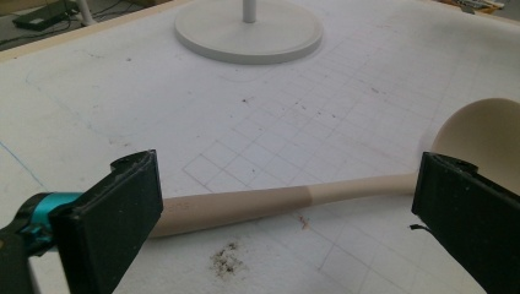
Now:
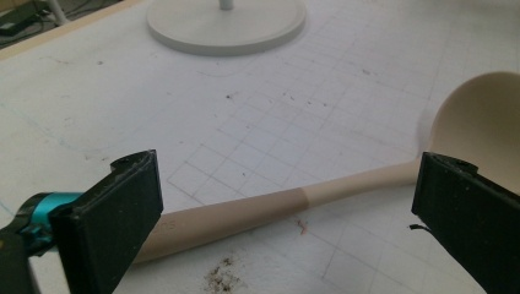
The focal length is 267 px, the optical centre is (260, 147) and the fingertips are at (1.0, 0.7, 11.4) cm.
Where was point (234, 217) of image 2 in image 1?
[242, 206]
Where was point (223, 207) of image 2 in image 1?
[233, 196]
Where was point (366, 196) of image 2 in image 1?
[365, 201]
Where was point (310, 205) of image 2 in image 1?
[313, 202]
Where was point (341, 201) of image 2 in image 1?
[342, 203]
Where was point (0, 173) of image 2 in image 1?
[33, 148]
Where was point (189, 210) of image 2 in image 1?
[201, 195]
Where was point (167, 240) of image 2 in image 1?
[180, 220]
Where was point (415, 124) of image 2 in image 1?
[417, 141]
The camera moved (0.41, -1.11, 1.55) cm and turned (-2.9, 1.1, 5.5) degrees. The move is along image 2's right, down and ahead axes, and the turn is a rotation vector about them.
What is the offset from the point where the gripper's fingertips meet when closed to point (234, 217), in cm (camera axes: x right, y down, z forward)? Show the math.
In image 1: (242, 206)
Lens distortion: small
Corrected for the turn = (242, 206) rotated by (2.9, -1.1, -5.5) degrees = (242, 194)
Parallax in y = 194 - 217 = -23 px
Pixels from centre = 194 - 147 = 47 px
Depth = (focal length * move down - pixels from centre * move ahead) / parallax = (267 * (-1.11) - 47 * 1.55) / (-23) = (-296.37 - 72.85) / (-23) = -369.22 / (-23) = 16.1 cm
Right of the camera = (x - centre x) * depth / focal length = (234 - 260) * 16.1 / 267 = -1.6 cm
Down from the camera = (y - centre y) * depth / focal length = (217 - 147) * 16.1 / 267 = 4.2 cm
Offset = (right, down, depth) - fingertips = (-1.6, 4.2, 16.1) - (1.0, 0.7, 11.4) = (-2.6, 3.5, 4.7) cm
Between the fingers? no
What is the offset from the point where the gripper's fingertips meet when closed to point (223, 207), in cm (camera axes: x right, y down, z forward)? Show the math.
In image 1: (233, 196)
Lens distortion: small
Corrected for the turn = (233, 196) rotated by (2.9, -1.1, -5.5) degrees = (232, 185)
Parallax in y = 185 - 207 = -22 px
Pixels from centre = 185 - 147 = 38 px
Depth = (focal length * move down - pixels from centre * move ahead) / parallax = (267 * (-1.11) - 38 * 1.55) / (-22) = (-296.37 - 58.9) / (-22) = -355.27 / (-22) = 16.1 cm
Right of the camera = (x - centre x) * depth / focal length = (223 - 260) * 16.1 / 267 = -2.2 cm
Down from the camera = (y - centre y) * depth / focal length = (207 - 147) * 16.1 / 267 = 3.6 cm
Offset = (right, down, depth) - fingertips = (-2.2, 3.6, 16.1) - (1.0, 0.7, 11.4) = (-3.2, 2.9, 4.7) cm
Between the fingers? no
